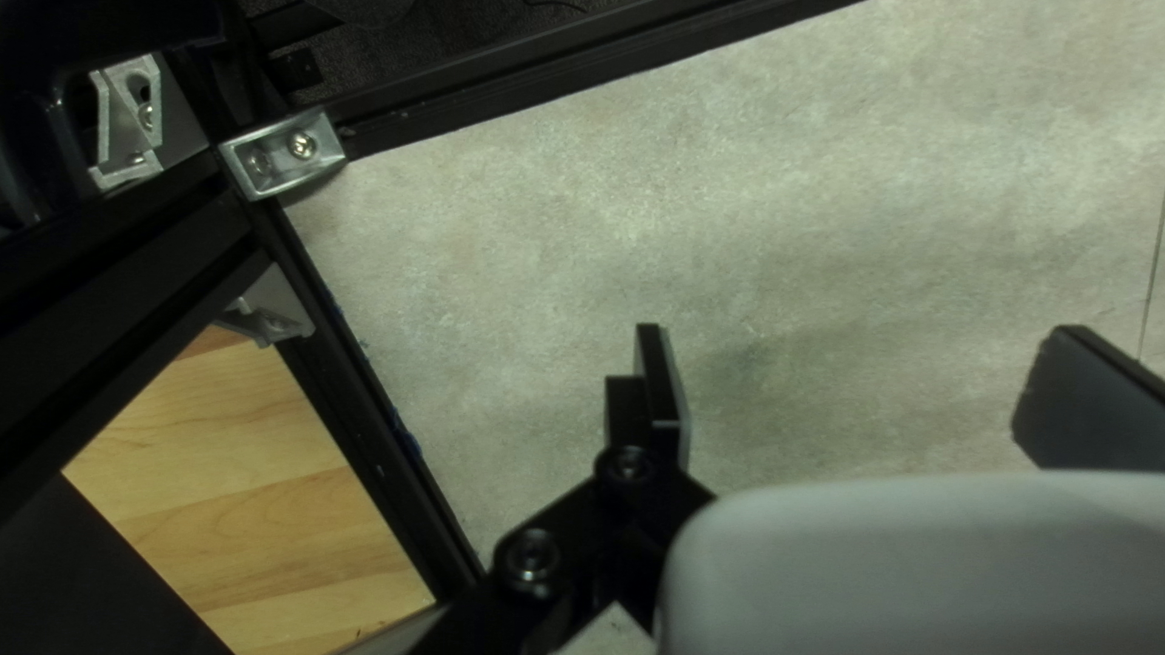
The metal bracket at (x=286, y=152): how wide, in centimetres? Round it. 2 centimetres
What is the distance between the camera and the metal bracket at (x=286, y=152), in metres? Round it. 0.21 metres
